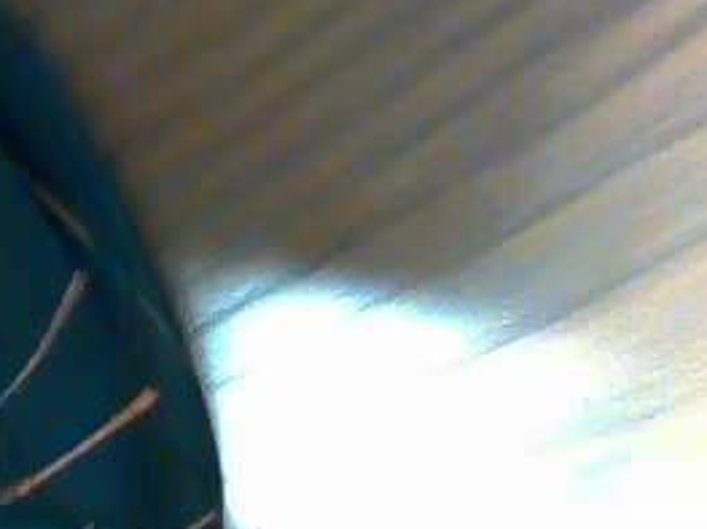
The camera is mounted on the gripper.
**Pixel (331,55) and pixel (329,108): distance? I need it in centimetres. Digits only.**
0.5

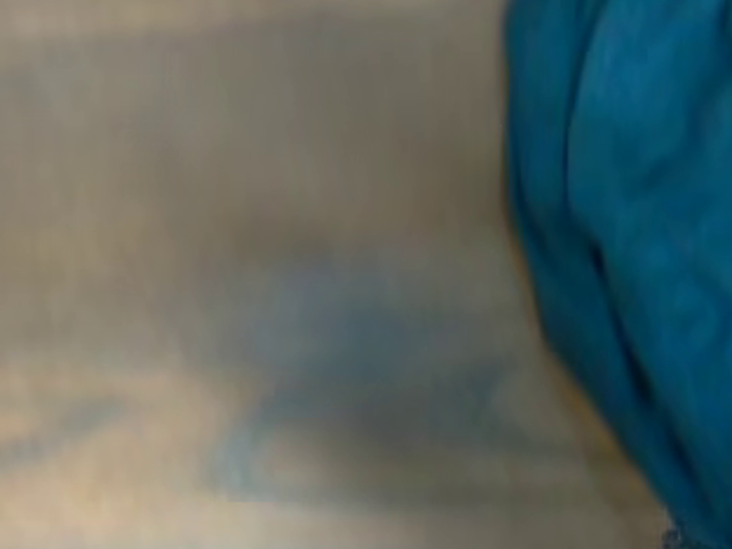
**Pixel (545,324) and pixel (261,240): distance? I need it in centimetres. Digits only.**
12.0

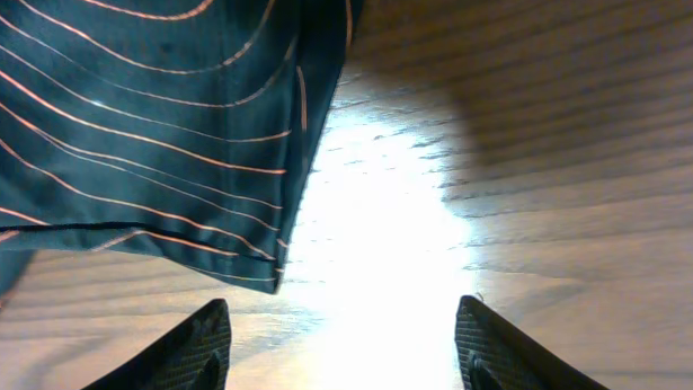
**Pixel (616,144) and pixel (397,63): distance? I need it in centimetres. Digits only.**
6.3

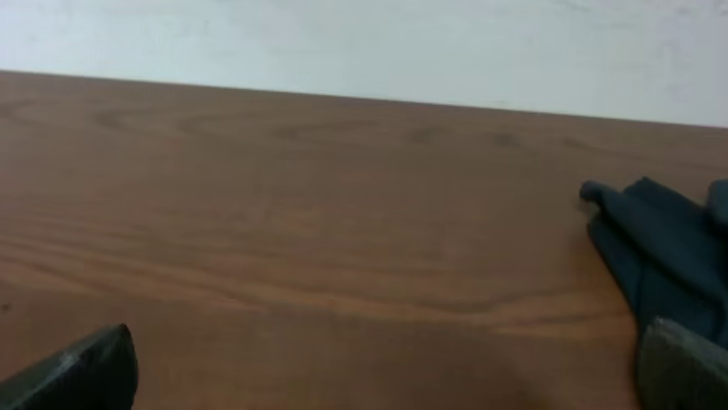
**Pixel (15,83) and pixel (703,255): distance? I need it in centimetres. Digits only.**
71.2

